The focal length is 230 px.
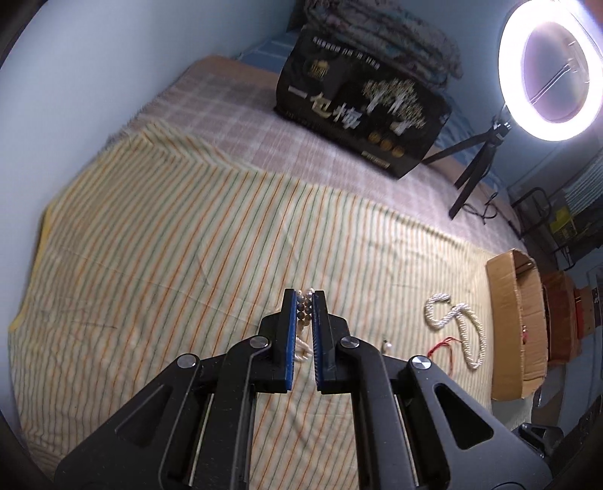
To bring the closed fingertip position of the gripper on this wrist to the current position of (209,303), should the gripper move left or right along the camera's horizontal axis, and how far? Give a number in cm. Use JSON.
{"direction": "left", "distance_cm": 7.7}

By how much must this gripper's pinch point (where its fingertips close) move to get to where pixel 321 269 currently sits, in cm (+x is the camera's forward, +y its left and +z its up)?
(9.5, -1.9, 0.4)

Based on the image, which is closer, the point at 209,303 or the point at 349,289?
the point at 209,303

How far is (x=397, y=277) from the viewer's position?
0.828 feet

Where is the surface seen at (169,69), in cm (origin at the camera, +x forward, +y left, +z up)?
(26.1, 22.0, 27.7)

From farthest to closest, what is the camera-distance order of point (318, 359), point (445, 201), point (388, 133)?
point (445, 201)
point (388, 133)
point (318, 359)

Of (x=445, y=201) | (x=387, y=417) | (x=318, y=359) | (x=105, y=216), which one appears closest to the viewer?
(x=387, y=417)

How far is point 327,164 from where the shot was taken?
29.9cm

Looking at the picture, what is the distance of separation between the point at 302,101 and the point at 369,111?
9.4 cm

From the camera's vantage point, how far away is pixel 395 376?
2.50 inches

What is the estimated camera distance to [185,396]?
5.0 centimetres

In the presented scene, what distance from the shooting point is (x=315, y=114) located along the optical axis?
299 mm

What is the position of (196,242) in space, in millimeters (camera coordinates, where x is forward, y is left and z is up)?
(196, 96, -5)

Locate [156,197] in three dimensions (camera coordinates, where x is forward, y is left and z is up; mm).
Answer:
(199, 146, 40)

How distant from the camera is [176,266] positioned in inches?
7.12

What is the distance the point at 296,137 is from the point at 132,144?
0.725 feet

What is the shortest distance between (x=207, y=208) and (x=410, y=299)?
9.57 inches

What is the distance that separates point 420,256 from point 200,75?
46.2 centimetres

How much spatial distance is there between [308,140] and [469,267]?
32.2 cm

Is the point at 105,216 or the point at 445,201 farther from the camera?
the point at 445,201

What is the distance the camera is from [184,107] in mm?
271

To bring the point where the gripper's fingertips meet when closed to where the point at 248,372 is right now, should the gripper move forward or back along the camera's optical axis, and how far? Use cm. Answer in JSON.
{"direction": "back", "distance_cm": 6.6}

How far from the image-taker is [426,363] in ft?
0.204

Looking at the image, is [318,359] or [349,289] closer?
[318,359]

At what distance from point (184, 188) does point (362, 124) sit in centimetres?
24.5

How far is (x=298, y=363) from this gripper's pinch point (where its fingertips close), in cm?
8.8

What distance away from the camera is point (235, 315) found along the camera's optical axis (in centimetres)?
18.1
